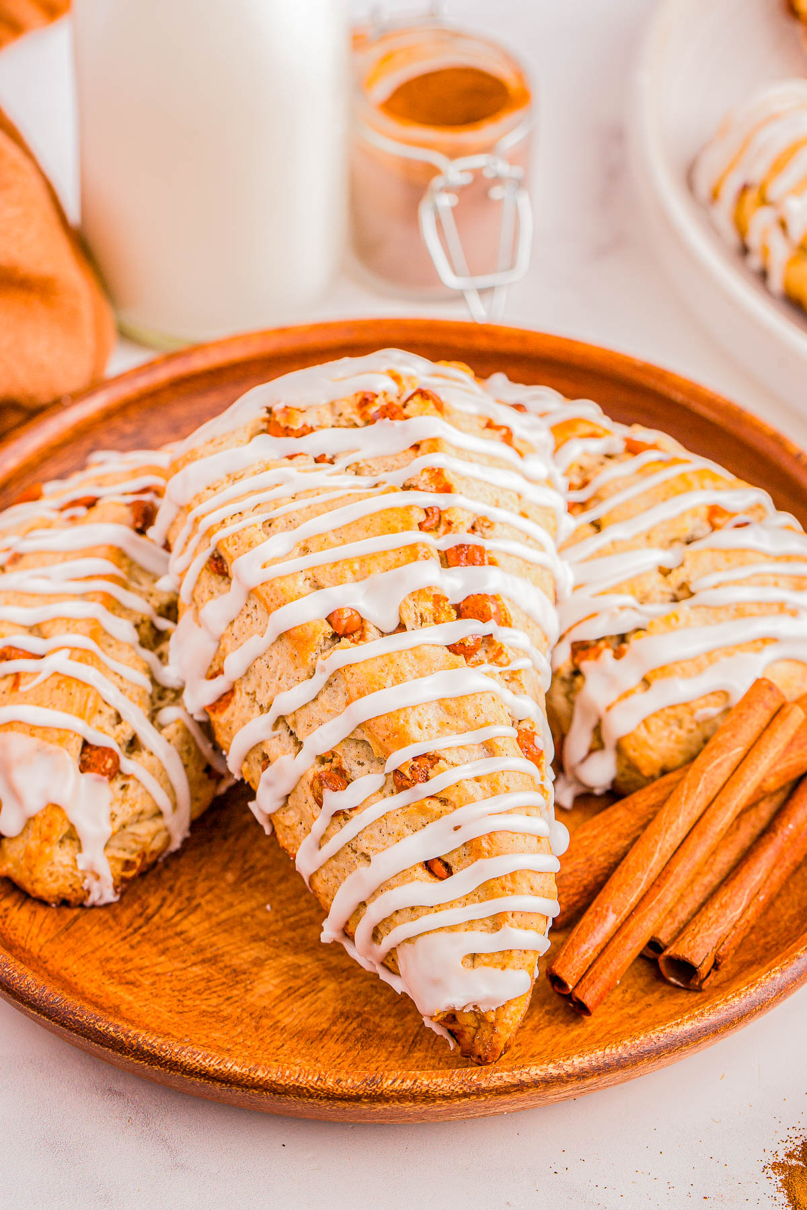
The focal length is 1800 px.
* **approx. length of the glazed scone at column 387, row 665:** 112 mm
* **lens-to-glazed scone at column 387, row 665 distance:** 277 mm
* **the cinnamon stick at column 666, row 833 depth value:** 296 mm
